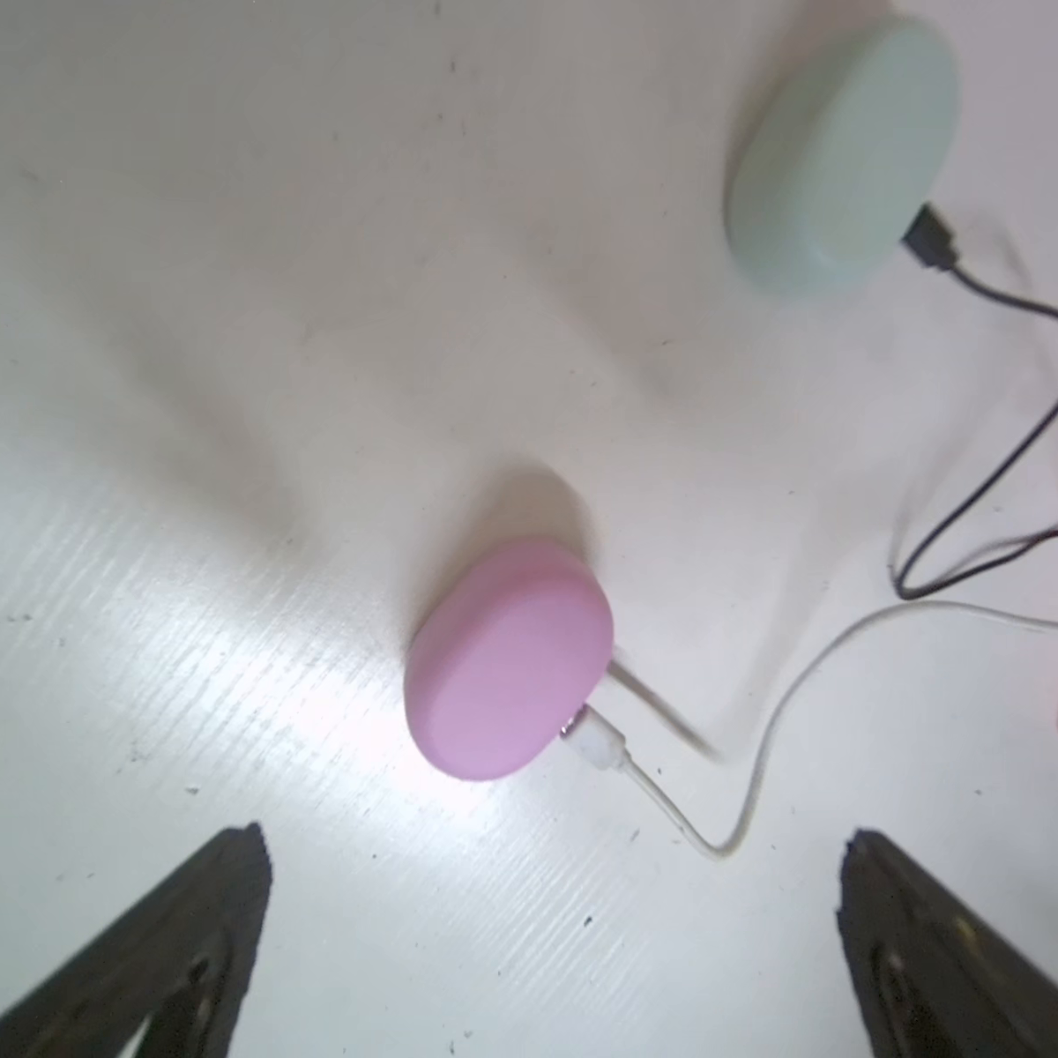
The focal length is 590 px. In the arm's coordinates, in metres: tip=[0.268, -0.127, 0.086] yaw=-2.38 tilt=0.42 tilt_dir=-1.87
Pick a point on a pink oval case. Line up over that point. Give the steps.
Pink oval case: pixel (510, 651)
Spot straight below the gripper: (468, 685)
Offset right in the picture ≈ 0.011 m
Offset up in the picture ≈ 0.007 m
Picture right, in the arm's axes = (cos(yaw), sin(yaw)) = (cos(-2.38), sin(-2.38)) = (-0.724, -0.690)
Picture up, in the arm's axes = (-sin(yaw), cos(yaw)) = (0.690, -0.724)
Move = offset right × picture right + offset up × picture up = 0.011 × (-0.724, -0.690) + 0.007 × (0.690, -0.724) = (-0.003, -0.013) m
Target = tip + move = (0.268, -0.127) + (-0.003, -0.013) = (0.265, -0.140) m
Distance to move = √((-0.003)² + (-0.013)²) = 0.013 m
Lined up to begin with (within 0.02 m)? 0.013 < 0.02, so yes
